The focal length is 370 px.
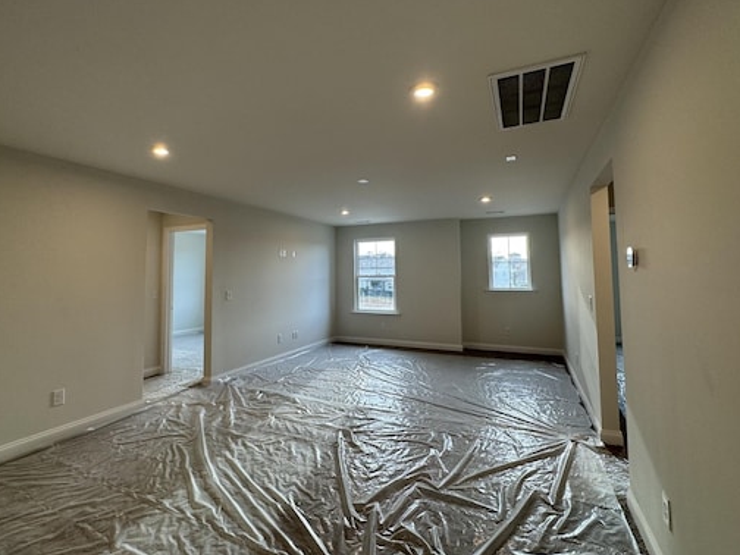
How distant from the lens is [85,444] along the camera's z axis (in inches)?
116

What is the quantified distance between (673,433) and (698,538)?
1.17 ft

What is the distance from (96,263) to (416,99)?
126 inches

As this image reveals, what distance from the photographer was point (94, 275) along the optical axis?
3261 mm

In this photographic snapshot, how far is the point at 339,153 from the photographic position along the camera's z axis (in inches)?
119

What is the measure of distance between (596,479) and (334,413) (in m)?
2.16

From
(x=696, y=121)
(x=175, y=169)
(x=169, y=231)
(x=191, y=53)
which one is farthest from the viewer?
(x=169, y=231)

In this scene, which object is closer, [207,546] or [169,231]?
[207,546]

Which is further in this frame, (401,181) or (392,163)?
(401,181)

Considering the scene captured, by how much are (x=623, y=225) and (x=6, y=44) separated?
3.21 meters

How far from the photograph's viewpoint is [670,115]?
4.99 feet

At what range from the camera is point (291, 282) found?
247 inches

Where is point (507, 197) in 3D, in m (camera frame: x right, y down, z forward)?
(1.78, -1.08, 5.08)

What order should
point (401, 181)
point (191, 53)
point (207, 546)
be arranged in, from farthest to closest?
1. point (401, 181)
2. point (207, 546)
3. point (191, 53)

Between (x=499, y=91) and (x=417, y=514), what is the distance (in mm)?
2467

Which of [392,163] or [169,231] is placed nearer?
[392,163]

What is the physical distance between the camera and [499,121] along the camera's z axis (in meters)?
2.49

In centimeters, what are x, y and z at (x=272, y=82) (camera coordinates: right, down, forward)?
(-52, -103, 185)

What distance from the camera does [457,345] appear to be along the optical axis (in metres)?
7.04

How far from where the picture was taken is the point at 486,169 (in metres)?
3.69

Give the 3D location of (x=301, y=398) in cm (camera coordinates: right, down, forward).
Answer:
(-79, 134, 421)

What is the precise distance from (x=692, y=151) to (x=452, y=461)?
2.46m

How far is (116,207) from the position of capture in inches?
134
